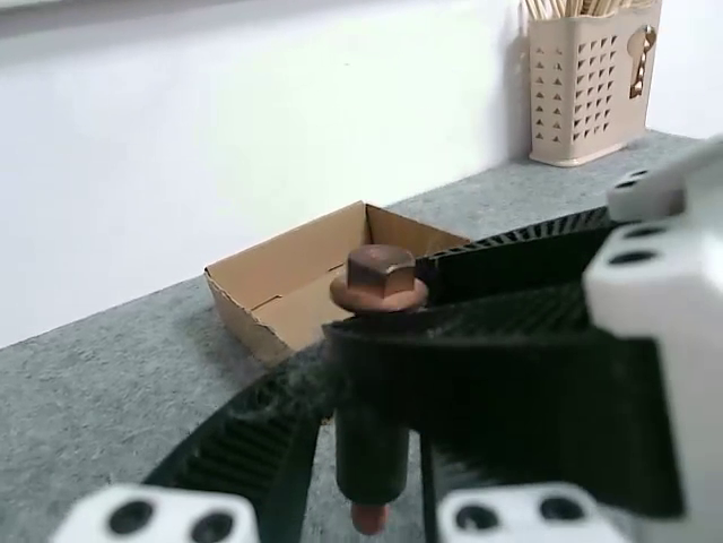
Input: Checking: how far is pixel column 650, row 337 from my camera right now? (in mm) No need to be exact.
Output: 73
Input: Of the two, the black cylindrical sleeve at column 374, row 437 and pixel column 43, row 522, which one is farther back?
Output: pixel column 43, row 522
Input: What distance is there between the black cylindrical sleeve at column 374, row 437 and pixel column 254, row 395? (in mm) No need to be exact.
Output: 31
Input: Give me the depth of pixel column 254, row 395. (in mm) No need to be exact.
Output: 113
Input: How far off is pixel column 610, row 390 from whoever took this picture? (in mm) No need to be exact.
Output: 76
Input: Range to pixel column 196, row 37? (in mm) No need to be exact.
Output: 422
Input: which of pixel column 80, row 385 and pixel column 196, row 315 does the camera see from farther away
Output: pixel column 196, row 315
